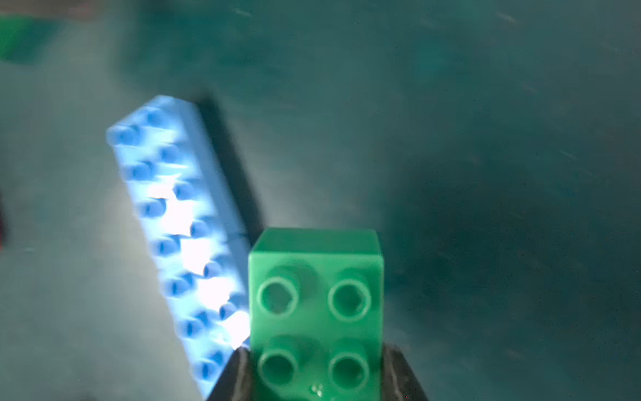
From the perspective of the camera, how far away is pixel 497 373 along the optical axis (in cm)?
15.6

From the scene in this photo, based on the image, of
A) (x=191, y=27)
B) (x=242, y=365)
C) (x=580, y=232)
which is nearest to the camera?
(x=242, y=365)

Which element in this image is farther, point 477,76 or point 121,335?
point 121,335

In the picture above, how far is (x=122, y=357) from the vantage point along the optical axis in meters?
0.188

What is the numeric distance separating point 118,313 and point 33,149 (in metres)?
0.098

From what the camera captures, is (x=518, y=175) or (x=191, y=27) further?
(x=191, y=27)

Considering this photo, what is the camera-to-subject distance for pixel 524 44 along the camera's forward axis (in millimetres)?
149

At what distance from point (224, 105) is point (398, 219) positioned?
95 mm

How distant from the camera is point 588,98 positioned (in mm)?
146

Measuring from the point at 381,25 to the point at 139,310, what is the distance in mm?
172

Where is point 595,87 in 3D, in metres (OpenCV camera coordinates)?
(0.106, -0.041, 0.145)

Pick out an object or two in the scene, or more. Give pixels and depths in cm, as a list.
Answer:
- green lego brick (314,321): 8.4 cm

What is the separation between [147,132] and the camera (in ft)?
0.516

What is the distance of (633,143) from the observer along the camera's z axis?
0.144m

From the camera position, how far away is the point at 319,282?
8.3cm

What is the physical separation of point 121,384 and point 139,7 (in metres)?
0.179

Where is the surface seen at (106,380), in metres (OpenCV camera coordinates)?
(-0.109, 0.084, 0.190)

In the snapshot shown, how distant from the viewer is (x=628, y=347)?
5.80 inches
